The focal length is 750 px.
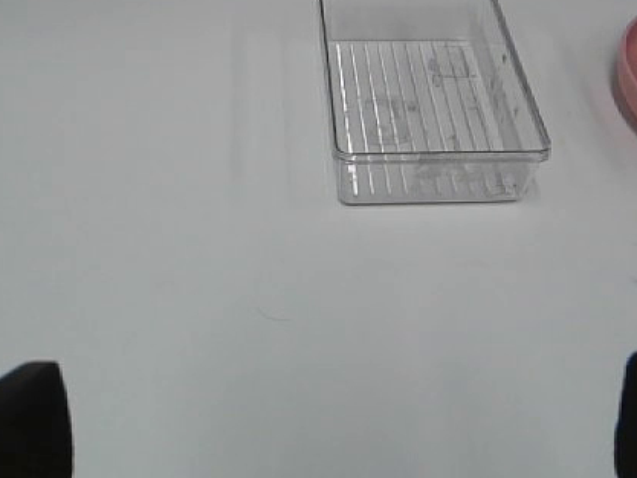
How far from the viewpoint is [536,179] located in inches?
19.84

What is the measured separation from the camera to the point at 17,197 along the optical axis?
0.47m

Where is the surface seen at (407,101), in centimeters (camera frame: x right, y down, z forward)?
(6.5, -10.1, 54.9)

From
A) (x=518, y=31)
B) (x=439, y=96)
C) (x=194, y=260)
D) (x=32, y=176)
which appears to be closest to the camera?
(x=194, y=260)

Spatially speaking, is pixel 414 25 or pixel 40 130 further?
pixel 414 25

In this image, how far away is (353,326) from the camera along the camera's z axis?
0.42 meters

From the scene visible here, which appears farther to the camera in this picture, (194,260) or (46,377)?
(194,260)

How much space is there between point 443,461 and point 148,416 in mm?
148

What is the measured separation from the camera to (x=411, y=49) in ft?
1.93

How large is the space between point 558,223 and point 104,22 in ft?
1.23

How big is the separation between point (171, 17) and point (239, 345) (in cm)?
30.9

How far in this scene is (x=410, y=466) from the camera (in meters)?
0.37

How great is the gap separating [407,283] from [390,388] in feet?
0.23

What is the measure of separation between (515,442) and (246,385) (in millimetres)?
140

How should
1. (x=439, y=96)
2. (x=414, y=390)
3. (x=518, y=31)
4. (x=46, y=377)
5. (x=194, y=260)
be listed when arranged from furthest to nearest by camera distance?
(x=518, y=31)
(x=439, y=96)
(x=194, y=260)
(x=414, y=390)
(x=46, y=377)

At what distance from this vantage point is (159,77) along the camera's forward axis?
1.814 feet

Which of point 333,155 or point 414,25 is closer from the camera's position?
point 333,155

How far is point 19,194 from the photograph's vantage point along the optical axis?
1.559 feet

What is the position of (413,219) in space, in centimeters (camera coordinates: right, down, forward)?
(6.0, -1.3, 47.6)

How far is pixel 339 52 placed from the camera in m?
0.58

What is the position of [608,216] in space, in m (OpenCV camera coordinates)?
(0.188, -0.015, 0.484)

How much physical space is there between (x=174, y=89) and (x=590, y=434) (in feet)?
1.17

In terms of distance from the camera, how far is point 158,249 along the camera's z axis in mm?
452
